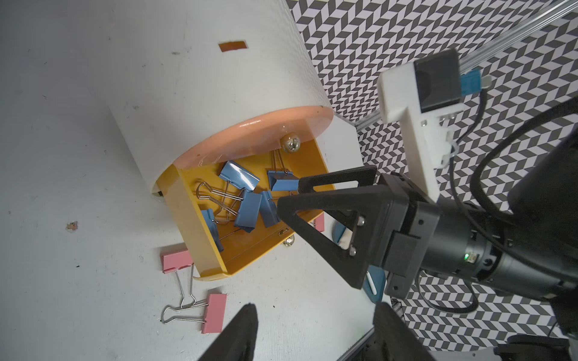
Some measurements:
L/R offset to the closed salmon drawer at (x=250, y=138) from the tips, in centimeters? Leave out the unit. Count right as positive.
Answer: -5.1
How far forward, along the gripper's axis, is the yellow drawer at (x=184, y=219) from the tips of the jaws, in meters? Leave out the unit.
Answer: 0.117
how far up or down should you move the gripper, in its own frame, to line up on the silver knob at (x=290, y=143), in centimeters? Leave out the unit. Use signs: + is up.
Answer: 3.1
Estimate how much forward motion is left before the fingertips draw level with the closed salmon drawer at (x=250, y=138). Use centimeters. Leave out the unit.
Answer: 12.5
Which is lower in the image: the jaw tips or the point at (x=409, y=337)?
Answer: The point at (x=409, y=337).
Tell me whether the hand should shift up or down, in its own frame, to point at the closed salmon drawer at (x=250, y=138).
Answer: up
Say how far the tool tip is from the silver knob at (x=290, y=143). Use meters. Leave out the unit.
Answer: 0.172
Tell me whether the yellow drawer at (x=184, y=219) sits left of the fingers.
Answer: Yep.
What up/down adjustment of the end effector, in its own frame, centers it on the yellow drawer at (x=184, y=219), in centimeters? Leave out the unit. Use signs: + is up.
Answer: -3.1
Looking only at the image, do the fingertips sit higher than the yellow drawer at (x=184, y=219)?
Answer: Nope.
